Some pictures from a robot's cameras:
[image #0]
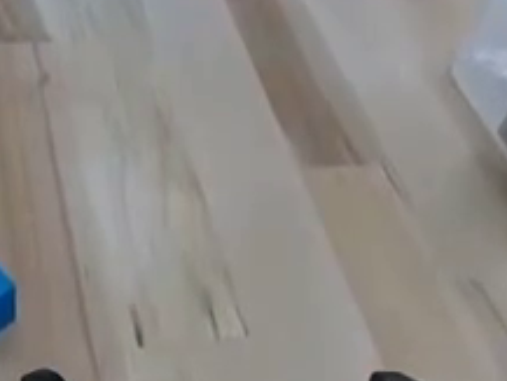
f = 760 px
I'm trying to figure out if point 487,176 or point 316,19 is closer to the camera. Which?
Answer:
Looking at point 487,176 and point 316,19, what sits nearer the lens is point 487,176.
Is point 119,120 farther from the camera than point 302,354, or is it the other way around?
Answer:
From the camera's viewpoint, the farther of point 119,120 and point 302,354 is point 119,120.
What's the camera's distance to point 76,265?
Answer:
Point 76,265 lies at roughly 25.8 cm from the camera.
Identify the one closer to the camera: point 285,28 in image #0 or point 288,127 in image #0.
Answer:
Between point 285,28 in image #0 and point 288,127 in image #0, the one that comes first in depth is point 288,127 in image #0.
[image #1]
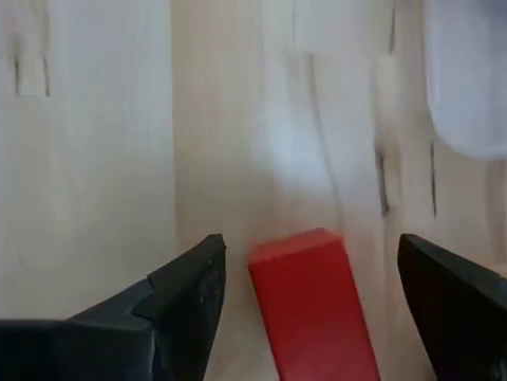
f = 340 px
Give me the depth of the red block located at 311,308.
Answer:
Relative to the camera, the red block located at 311,308 sits at a depth of 10.1 cm.
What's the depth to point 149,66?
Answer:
Point 149,66 appears at a camera distance of 13.1 cm.
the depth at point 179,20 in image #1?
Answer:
Seen from the camera, point 179,20 in image #1 lies at a depth of 13.2 cm.
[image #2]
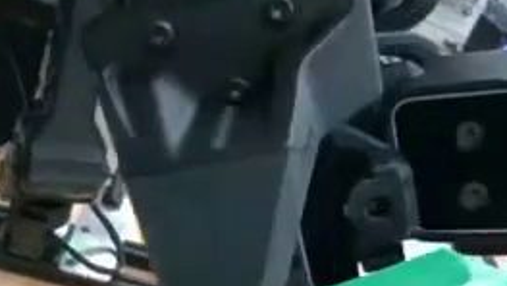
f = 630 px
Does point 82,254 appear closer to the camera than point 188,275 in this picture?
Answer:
No.
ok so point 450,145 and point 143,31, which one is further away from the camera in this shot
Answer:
Given point 450,145 and point 143,31, the farther one from the lens is point 450,145.
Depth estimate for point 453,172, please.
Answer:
Looking through the camera, point 453,172 is about 17.3 cm away.
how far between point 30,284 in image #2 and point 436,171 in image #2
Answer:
Point 30,284 in image #2 and point 436,171 in image #2 are 53.6 cm apart.
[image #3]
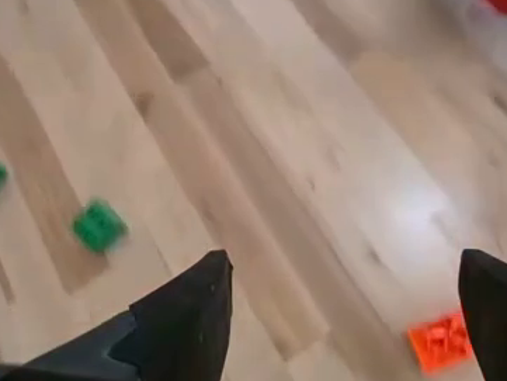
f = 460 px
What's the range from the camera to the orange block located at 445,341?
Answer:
In camera coordinates, the orange block located at 445,341 has a depth of 29.2 cm.
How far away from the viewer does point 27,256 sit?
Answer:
Point 27,256 is at a depth of 42.8 cm.
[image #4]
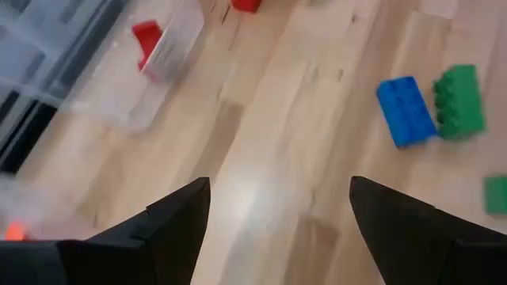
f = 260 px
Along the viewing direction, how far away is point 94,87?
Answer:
The distance from the camera to point 94,87 comes out to 32.2 cm.
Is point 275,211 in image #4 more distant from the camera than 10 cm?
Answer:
Yes.
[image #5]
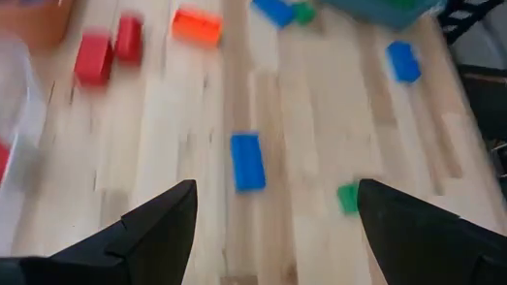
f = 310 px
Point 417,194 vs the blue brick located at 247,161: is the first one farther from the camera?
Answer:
Yes.
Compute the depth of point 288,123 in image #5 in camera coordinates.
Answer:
The camera is separated from point 288,123 in image #5 by 41.1 cm.
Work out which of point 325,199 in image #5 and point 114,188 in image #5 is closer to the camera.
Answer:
Between point 325,199 in image #5 and point 114,188 in image #5, the one more in the foreground is point 114,188 in image #5.
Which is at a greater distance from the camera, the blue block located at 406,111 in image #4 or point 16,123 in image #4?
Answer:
Of the blue block located at 406,111 in image #4 and point 16,123 in image #4, the more distant from the viewpoint is point 16,123 in image #4.
